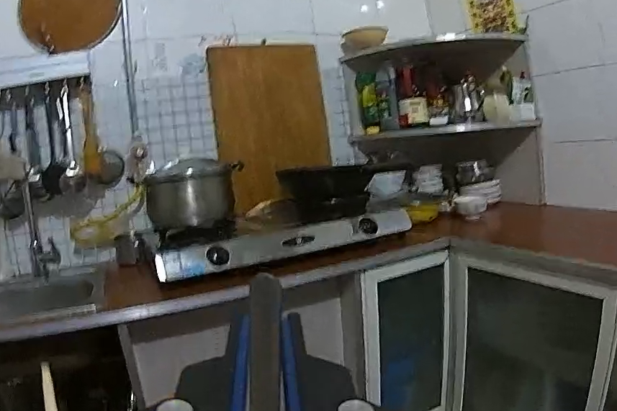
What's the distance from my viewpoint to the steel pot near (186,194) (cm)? approx. 112.6 centimeters
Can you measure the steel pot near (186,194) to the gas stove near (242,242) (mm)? approx. 199 millimeters
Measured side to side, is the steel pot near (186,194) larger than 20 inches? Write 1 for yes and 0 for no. 0
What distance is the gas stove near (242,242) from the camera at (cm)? approx. 106.4 centimeters
